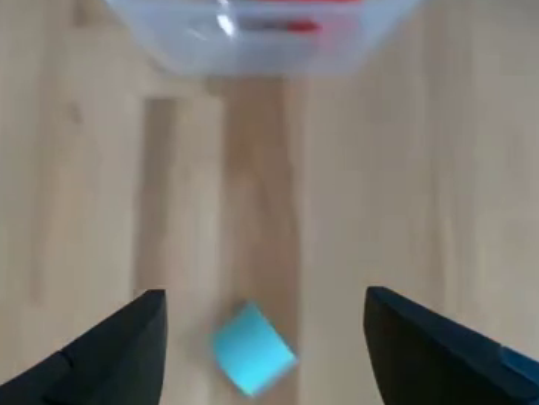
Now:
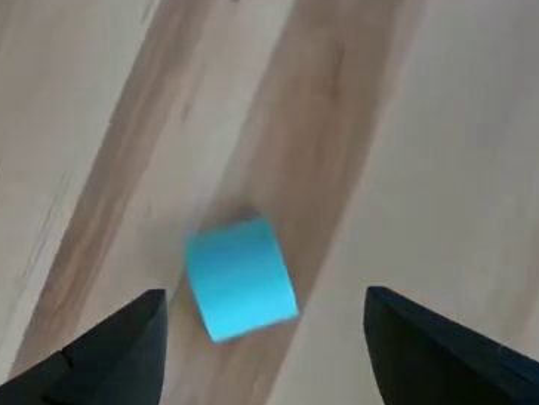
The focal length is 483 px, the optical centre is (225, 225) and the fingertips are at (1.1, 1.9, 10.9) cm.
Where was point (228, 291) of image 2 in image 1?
[245, 357]
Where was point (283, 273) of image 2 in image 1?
[276, 336]
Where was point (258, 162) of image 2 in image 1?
[236, 267]
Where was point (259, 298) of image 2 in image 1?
[266, 354]
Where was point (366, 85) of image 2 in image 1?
[286, 197]
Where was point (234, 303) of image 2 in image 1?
[251, 363]
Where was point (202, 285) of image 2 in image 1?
[227, 360]
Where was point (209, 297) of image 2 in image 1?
[234, 366]
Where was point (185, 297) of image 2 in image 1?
[221, 374]
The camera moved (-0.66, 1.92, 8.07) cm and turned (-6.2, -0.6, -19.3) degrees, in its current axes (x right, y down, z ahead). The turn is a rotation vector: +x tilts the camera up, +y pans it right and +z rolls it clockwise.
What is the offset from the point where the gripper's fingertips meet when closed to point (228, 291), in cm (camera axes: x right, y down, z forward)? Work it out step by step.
Same point in image 1: (245, 357)
Lens distortion: small, but the shift is too small to rely on once the turn is undone
Depth: about 15.2 cm
Right of the camera = (x - centre x) * depth / focal length = (228 - 225) * 15.2 / 483 = 0.1 cm
Down from the camera = (y - centre y) * depth / focal length = (291 - 225) * 15.2 / 483 = 2.1 cm
Offset = (right, down, depth) - fingertips = (0.1, 2.1, 15.2) - (1.1, 1.9, 10.9) = (-1.0, 0.2, 4.3) cm
Is that point where the fingertips would close? no
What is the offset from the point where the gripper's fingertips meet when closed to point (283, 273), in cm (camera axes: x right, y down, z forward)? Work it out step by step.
Same point in image 1: (276, 336)
Lens distortion: small
With the camera's turn undone = (276, 336) rotated by (6.2, 0.6, 19.3) degrees = (250, 294)
Disparity in x = 250 - 283 = -33 px
Pixels from centre = 250 - 225 = 25 px
Depth = (focal length * move right - pixels from centre * move ahead) / disparity = (483 * (-0.66) - 25 * 8.07) / (-33) = (-318.78 - 201.75) / (-33) = -520.53 / (-33) = 15.8 cm
Right of the camera = (x - centre x) * depth / focal length = (283 - 225) * 15.8 / 483 = 1.9 cm
Down from the camera = (y - centre y) * depth / focal length = (273 - 225) * 15.8 / 483 = 1.6 cm
Offset = (right, down, depth) - fingertips = (1.9, 1.6, 15.8) - (1.1, 1.9, 10.9) = (0.8, -0.3, 4.9) cm
Is that point where the fingertips would close? no
